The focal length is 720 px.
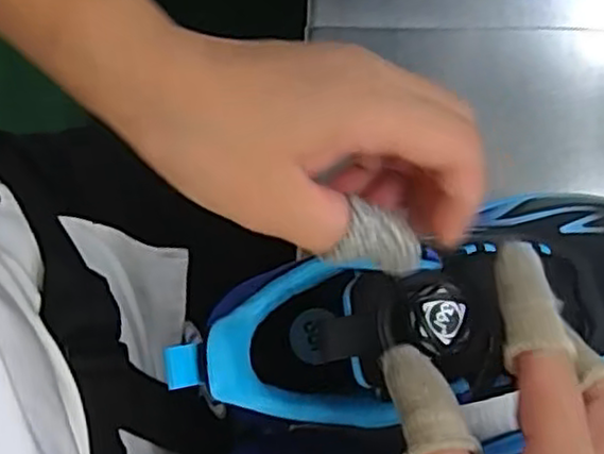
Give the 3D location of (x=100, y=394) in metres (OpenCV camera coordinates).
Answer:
(-0.091, 0.076, 0.335)

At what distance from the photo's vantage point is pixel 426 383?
0.823 ft

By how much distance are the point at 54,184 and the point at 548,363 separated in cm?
29.0

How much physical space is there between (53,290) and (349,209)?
0.167 m

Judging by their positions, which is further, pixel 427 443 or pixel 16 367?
pixel 16 367

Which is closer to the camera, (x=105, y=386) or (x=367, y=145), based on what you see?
(x=367, y=145)

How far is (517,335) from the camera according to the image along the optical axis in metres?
0.247

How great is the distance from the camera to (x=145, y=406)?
371 mm

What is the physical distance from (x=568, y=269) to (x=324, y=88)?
0.556 feet

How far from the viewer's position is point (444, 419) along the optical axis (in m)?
0.242

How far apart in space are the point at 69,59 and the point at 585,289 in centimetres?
23.9

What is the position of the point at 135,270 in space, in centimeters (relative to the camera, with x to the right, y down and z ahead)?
(-9.4, 2.4, 41.4)

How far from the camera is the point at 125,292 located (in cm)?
40.5

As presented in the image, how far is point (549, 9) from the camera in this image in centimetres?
41.0

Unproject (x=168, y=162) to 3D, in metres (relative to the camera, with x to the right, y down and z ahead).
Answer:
(-0.042, -0.021, 0.230)

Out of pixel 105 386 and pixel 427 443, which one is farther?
pixel 105 386

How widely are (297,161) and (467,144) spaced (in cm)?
5.8

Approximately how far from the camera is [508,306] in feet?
0.840

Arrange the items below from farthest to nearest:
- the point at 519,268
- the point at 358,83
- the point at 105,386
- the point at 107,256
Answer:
the point at 107,256 → the point at 105,386 → the point at 519,268 → the point at 358,83

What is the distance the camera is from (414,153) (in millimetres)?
233

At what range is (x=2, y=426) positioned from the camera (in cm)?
25.8

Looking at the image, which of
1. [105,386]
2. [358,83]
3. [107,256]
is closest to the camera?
[358,83]

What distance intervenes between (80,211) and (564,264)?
0.839 feet
